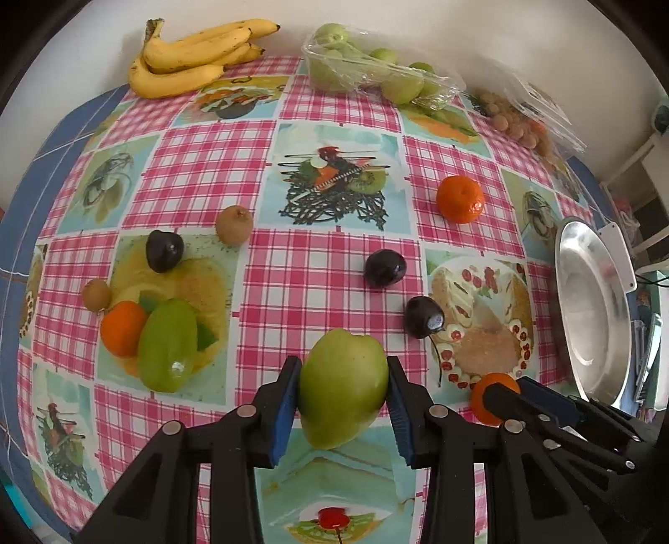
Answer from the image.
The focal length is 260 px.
- Which of these is closer to the viewer: pixel (163, 288) or pixel (410, 460)? Reply in plain English.
- That would be pixel (410, 460).
- What is the depth value of pixel (359, 159)? Answer in cm. Reply in plain English.
- Its depth is about 20.0 centimeters.
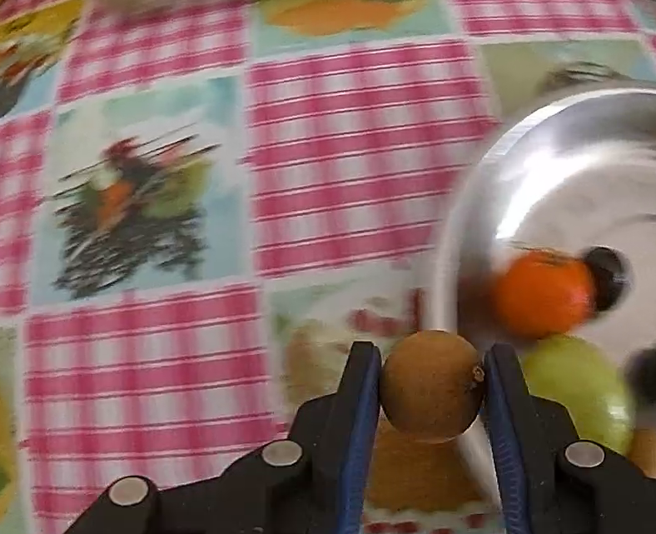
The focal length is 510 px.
- Which of these is closer to the viewer: pixel (365, 304) or pixel (415, 355)? Reply in plain English.
- That would be pixel (415, 355).
- What is the depth value of pixel (527, 453)? Answer in cm. Reply in plain English.
- Its depth is about 7.4 centimeters.
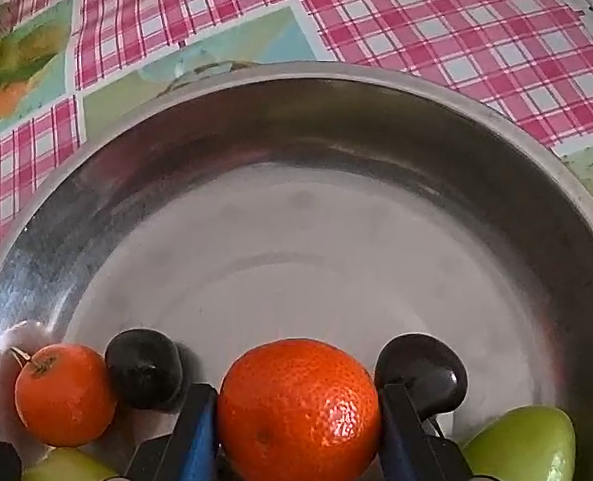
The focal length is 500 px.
- Which of these is closer to the viewer: pixel (147, 8) or pixel (566, 253)? Reply in plain English.
- That would be pixel (566, 253).
- What is the depth value of pixel (77, 468)? Answer in cm. Reply in plain English.
- Its depth is about 12.8 centimeters.
